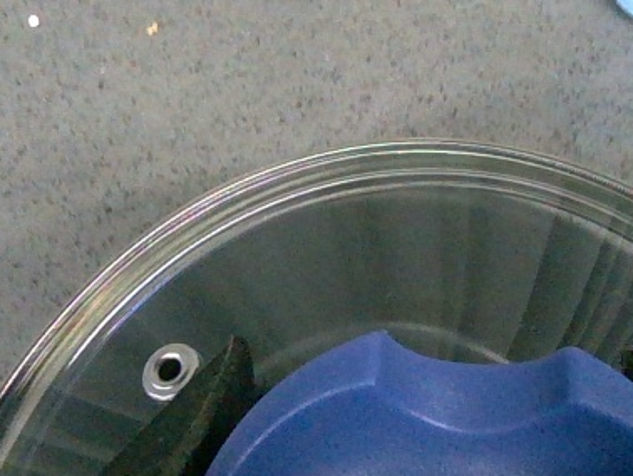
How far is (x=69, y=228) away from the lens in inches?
10.29

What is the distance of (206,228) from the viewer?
0.463 feet

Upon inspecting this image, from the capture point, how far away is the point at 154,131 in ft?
0.923

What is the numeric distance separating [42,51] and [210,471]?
0.913 ft

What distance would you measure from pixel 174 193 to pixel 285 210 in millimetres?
134

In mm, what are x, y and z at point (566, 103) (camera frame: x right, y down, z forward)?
(108, -58, 280)

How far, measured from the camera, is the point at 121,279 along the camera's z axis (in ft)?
0.447

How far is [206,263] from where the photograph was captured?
0.140m

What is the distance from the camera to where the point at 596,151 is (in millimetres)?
267

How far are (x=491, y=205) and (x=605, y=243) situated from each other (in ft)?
0.083

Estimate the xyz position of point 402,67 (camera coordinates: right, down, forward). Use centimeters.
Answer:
(3.8, -7.5, 29.3)

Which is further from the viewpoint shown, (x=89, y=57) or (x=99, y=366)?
(x=89, y=57)

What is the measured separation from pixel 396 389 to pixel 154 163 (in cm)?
21.7

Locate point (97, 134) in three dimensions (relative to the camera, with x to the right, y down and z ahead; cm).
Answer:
(-8.9, -4.2, 28.2)

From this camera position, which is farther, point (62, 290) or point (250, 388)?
point (62, 290)

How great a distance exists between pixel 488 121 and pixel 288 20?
0.343 ft

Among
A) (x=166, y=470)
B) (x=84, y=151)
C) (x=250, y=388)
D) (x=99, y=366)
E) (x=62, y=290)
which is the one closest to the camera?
(x=166, y=470)

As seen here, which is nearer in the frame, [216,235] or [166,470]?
[166,470]

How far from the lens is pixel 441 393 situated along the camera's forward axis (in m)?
0.077

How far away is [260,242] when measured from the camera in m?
0.142

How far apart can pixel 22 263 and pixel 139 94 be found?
0.086 metres

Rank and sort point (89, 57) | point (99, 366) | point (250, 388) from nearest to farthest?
point (250, 388), point (99, 366), point (89, 57)

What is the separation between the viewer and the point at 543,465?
0.248 feet
